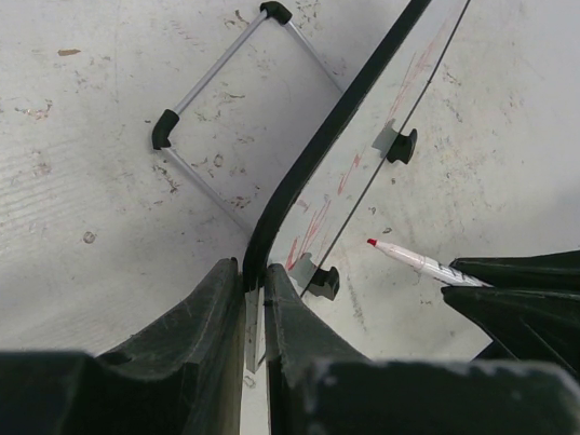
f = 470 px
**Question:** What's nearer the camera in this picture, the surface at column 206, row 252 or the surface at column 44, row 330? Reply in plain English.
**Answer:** The surface at column 44, row 330.

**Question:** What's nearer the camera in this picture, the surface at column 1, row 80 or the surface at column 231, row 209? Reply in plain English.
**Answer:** The surface at column 1, row 80.

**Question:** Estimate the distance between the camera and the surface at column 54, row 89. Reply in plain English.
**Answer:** I'd estimate 10.2 inches.

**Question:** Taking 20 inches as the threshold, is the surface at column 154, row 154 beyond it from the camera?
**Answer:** nope

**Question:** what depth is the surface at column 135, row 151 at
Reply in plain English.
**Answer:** The camera is 11.2 inches from the surface at column 135, row 151.

